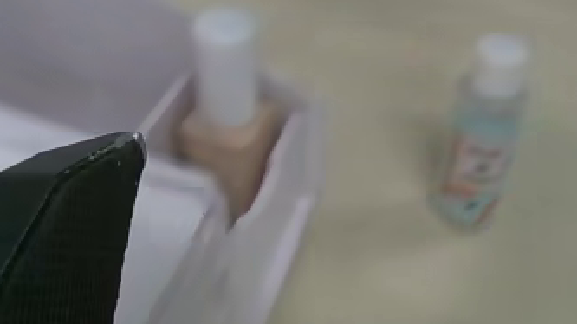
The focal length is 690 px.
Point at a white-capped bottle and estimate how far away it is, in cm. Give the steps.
Pixel: (486, 120)
Edges: (452, 122), (517, 138)
Size in pixels = √((517 − 452)² + (138 − 122)²) = 67 px
Actual size ≈ 3.0 cm
Depth = focal length × actual size / size in pixels = 690 × 3.0 / 67 = 30.9 cm
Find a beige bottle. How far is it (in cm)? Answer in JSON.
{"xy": [229, 134], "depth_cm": 28.3}
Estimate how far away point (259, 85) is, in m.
0.307
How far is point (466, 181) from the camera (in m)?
0.328
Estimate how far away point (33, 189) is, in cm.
7.1
